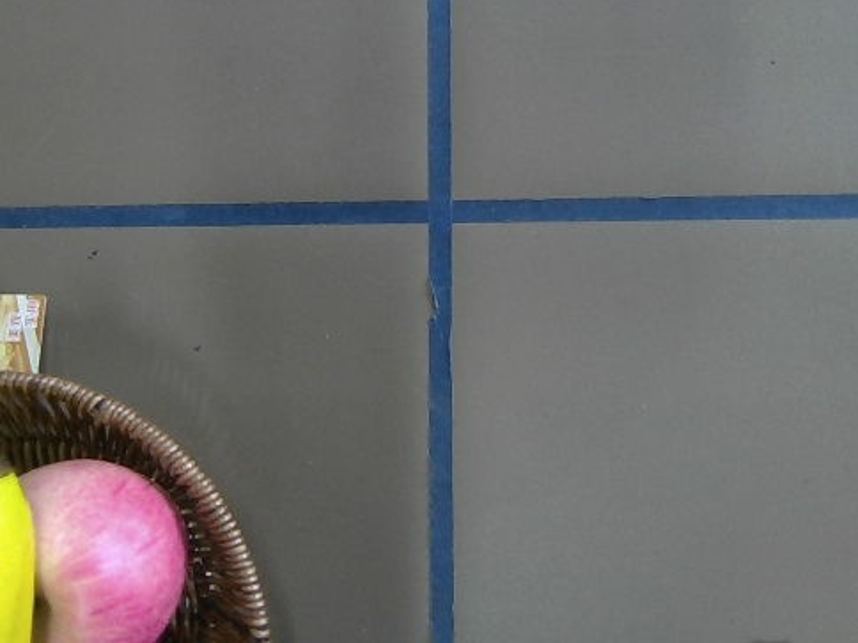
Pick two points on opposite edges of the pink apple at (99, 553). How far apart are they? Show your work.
Physical size ≈ 5.5 cm
Edge pixels: (37, 562), (184, 541)
Apparent size = √((184 − 37)² + (562 − 541)²) = 148 px
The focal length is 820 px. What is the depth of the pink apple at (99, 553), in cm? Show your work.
Depth = focal length × physical size / apparent size = 820 × 5.5 / 148 = 30.5 cm
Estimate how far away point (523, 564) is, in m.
0.350
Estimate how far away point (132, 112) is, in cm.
37.7
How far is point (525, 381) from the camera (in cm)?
35.2
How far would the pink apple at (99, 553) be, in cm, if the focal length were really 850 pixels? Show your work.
Depth = focal length × physical size / apparent size = 850 × 5.5 / 148 = 31.6 cm
